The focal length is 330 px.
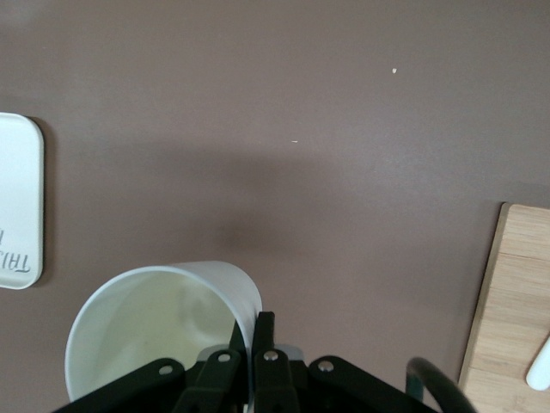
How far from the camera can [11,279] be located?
1.415 feet

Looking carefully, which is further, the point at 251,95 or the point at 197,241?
the point at 197,241

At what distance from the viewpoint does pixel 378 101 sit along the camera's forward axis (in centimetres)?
35.4

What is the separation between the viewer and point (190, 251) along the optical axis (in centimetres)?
40.0

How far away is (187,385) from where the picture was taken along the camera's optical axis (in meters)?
0.11

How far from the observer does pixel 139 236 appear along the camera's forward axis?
1.332ft

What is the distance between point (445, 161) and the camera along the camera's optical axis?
0.35 meters

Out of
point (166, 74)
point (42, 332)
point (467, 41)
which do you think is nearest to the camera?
point (467, 41)

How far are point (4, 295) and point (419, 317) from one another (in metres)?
0.53

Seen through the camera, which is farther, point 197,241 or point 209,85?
point 197,241

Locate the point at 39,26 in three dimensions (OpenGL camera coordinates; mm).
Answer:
(-279, 213, -388)

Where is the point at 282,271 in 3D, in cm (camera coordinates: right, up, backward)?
(0.6, -7.4, -38.9)

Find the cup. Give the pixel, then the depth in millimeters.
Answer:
(155, 319), 187 millimeters

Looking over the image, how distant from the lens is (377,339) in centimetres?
38.5

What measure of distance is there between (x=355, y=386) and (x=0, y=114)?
0.50m

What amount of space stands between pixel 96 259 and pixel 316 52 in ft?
1.18

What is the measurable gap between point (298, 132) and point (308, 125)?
0.01m

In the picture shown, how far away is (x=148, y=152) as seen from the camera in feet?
1.28
